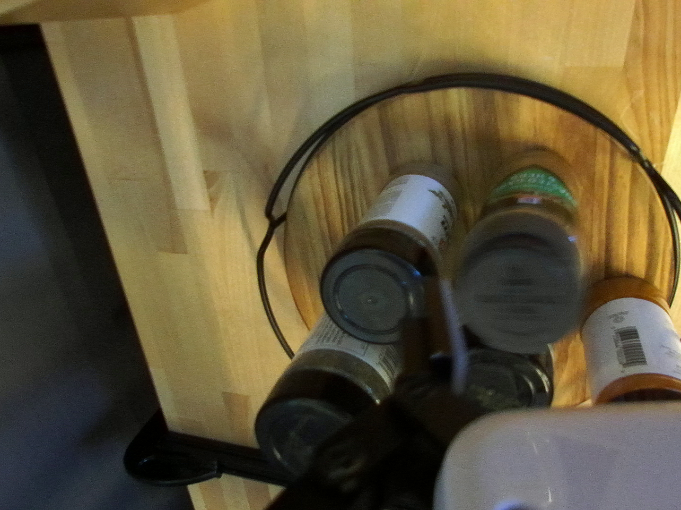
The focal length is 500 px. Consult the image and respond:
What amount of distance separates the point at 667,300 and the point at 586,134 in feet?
0.347

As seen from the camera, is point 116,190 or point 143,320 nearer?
point 116,190

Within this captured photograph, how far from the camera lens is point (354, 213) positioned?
297 mm

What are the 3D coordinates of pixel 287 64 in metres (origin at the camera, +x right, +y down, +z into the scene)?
(-0.031, -0.112, 0.297)

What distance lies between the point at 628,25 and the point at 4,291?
0.549 meters

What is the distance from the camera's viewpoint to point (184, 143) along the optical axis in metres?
0.345

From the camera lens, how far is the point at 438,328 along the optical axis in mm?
119

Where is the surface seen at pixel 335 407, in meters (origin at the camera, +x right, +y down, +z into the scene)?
(-0.002, 0.063, 0.204)

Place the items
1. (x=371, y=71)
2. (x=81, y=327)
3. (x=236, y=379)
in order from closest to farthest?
(x=371, y=71) < (x=236, y=379) < (x=81, y=327)

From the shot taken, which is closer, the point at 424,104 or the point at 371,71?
the point at 424,104

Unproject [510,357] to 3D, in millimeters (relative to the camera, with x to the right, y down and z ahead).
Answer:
(63, 38, 179)

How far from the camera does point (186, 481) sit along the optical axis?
46.1 centimetres

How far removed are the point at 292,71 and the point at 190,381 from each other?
29.7 cm

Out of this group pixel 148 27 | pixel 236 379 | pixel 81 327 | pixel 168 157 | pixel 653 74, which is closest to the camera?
pixel 653 74

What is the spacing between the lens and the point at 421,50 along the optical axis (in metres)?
0.268

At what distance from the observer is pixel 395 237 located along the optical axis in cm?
19.0

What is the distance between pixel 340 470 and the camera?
0.092 m

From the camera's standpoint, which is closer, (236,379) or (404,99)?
(404,99)

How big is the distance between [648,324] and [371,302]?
0.136 m

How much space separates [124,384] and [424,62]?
55.2 cm

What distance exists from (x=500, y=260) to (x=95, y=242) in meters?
0.536

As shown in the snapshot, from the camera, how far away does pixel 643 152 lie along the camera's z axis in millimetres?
252

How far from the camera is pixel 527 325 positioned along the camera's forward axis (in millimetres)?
167
